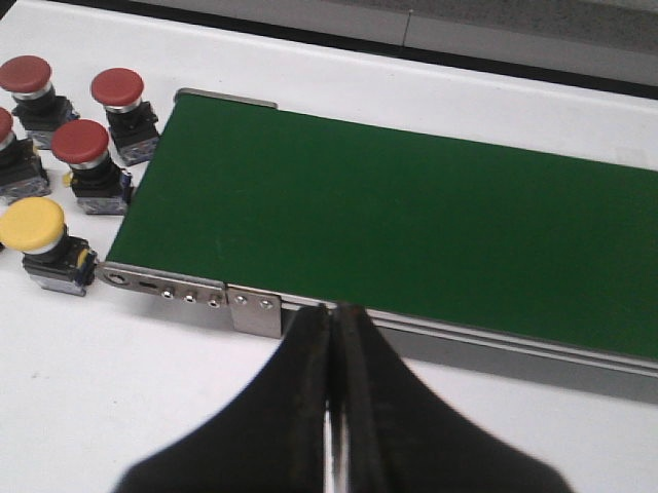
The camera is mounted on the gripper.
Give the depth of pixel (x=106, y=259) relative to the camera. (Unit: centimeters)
30.6 cm
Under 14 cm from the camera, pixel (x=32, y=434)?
no
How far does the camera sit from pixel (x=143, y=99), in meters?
0.471 m
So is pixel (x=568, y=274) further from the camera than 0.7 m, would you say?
no
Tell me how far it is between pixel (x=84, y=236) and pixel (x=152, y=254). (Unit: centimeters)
11.3 cm
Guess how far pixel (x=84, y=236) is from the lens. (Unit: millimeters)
390 mm
